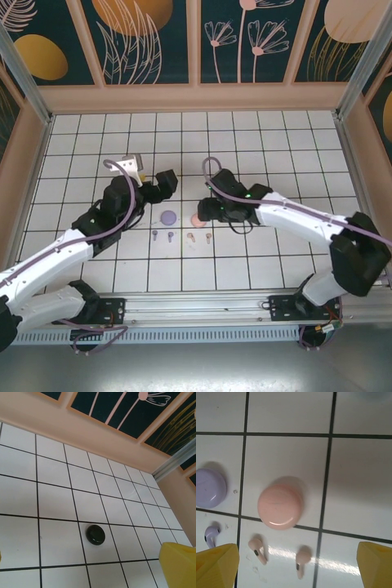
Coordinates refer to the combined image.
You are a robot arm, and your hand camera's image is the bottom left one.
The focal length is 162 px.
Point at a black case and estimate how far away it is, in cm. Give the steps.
Location: (95, 534)
Edges: (85, 535), (105, 535)
Size in the image = 105 - 85 = 20 px
Real size ~ 4.8 cm
Depth = focal length * real size / size in the image = 162 * 4.8 / 20 = 38.9 cm
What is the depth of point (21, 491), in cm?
36.4
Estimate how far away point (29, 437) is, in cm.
49.3
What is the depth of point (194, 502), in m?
0.689
